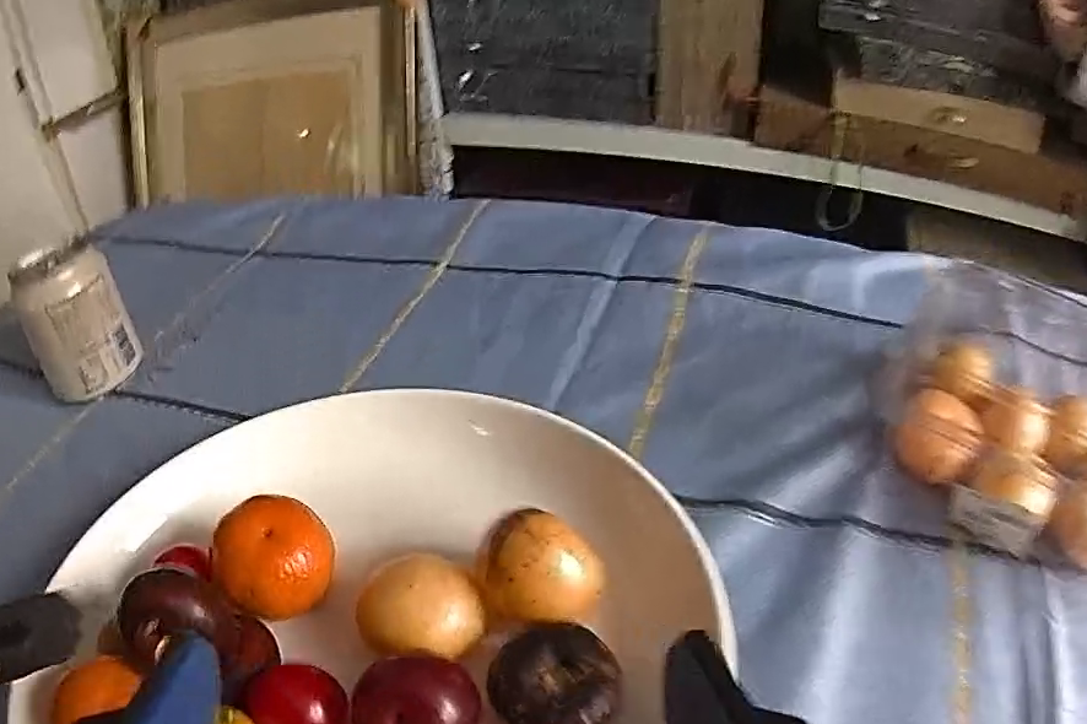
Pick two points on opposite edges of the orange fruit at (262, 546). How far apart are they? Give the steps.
True span ≈ 4.6 cm
Opposite edges: (229, 513), (318, 601)
Span in pixels = √((318 - 229)² + (601 - 513)²) = 125 px
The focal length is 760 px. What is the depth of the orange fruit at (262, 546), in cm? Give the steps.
Depth = focal length × true span / span in pixels = 760 × 4.6 / 125 = 28.0 cm
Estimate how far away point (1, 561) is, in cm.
33.9
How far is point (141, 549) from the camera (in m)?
0.31
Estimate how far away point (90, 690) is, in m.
0.22
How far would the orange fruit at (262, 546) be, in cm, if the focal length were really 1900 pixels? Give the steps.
Depth = focal length × true span / span in pixels = 1900 × 4.6 / 125 = 69.9 cm
